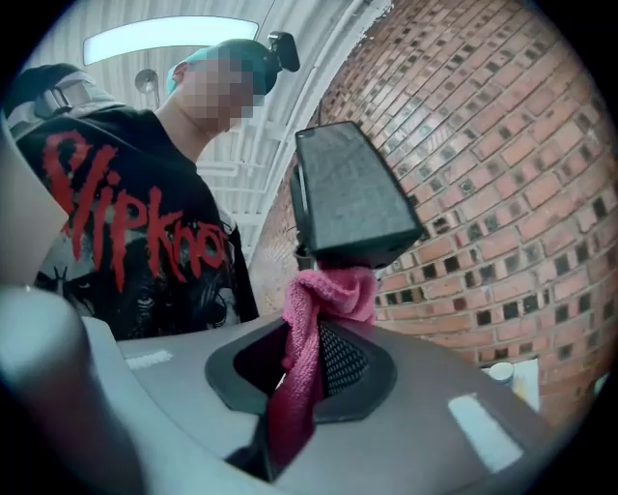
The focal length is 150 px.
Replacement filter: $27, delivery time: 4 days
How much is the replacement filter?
$27
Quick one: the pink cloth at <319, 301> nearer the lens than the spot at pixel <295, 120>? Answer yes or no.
yes
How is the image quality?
Somewhat soft, with dark fisheye corners
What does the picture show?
A fisheye view of a person in a black T-shirt with red lettering, near a brick wall, with a gripper and some fabric in the foreground.
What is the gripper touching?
A pink cloth
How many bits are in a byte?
Eight
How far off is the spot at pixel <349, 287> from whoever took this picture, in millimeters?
106
